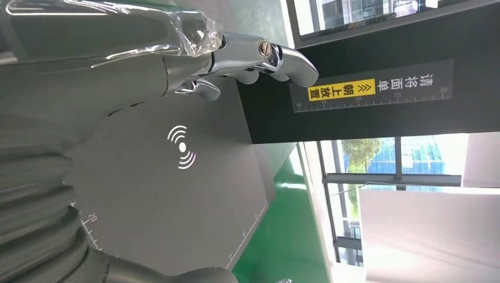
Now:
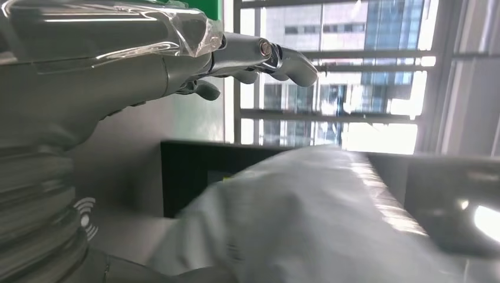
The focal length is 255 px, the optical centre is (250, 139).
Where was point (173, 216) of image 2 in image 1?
[261, 140]
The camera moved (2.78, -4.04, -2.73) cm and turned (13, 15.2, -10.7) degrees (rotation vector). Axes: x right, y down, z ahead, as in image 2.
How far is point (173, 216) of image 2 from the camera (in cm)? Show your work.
In image 1: (261, 140)
Lens distortion: small
Corrected for the turn = (261, 140) rotated by (-13, -15.2, 10.7) degrees = (186, 195)
Shift in y = 195 - 216 = -21 px
Pixels from centre = 195 - 139 = 56 px
Depth = (focal length · move down - pixels from centre · move ahead) / shift = (255 · (-4.04) - 56 · (-2.73)) / (-21) = (-1030.2 - (-152.88)) / (-21) = -877.32 / (-21) = 41.8 cm
